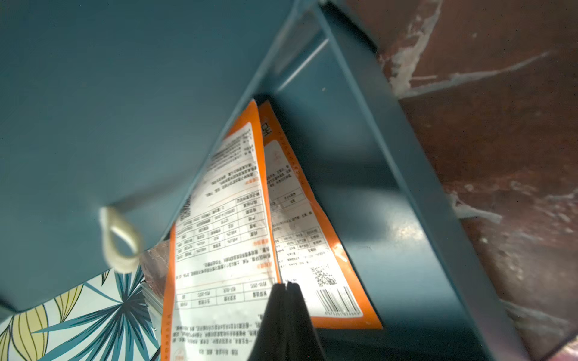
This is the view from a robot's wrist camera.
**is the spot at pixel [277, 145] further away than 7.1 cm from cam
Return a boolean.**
true

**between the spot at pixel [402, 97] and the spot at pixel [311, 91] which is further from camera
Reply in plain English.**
Given the spot at pixel [402, 97] and the spot at pixel [311, 91], the farther one from the lens is the spot at pixel [311, 91].

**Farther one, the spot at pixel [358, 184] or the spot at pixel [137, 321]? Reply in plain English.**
Looking at the spot at pixel [358, 184] and the spot at pixel [137, 321], the one further back is the spot at pixel [137, 321].

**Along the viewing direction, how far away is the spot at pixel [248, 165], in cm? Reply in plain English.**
The depth of the spot at pixel [248, 165] is 12.1 cm.

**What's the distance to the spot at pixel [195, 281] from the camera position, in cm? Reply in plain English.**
The spot at pixel [195, 281] sits 12.0 cm from the camera.

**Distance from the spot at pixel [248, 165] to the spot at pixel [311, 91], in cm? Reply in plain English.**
From the spot at pixel [311, 91] to the spot at pixel [248, 165] it is 6.2 cm.

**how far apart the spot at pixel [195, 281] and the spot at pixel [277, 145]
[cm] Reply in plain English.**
Straight-line distance, the spot at pixel [195, 281] to the spot at pixel [277, 145]: 10.1 cm.

